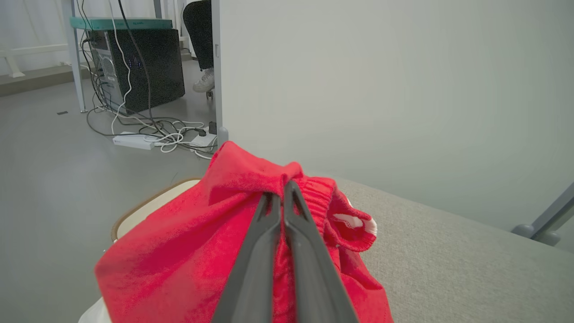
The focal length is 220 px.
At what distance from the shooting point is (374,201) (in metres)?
0.362

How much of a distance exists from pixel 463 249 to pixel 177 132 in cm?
142.5

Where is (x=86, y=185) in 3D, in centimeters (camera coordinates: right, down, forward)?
(-87.6, 5.9, 91.9)

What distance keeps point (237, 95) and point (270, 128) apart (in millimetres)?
153

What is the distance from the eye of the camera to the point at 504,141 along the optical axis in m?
0.503

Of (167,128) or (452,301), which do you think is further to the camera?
(167,128)

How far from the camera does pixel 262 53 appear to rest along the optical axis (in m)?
0.629

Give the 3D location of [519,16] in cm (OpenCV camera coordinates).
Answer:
(45.7, -30.8, 39.6)

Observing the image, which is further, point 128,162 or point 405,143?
point 128,162

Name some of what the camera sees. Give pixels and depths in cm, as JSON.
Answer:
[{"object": "white power strip", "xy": [128, 141], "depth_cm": 119.4}, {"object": "black computer tower", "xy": [138, 67], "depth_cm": 118.3}]

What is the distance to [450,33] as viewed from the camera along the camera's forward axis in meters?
0.454

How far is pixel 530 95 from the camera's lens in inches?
17.53

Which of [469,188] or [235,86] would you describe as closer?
[469,188]

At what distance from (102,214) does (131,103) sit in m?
0.748

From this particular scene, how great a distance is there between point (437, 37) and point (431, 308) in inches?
21.05

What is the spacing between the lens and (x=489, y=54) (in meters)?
0.445

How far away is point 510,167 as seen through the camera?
1.711 feet

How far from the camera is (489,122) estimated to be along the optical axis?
0.499 m
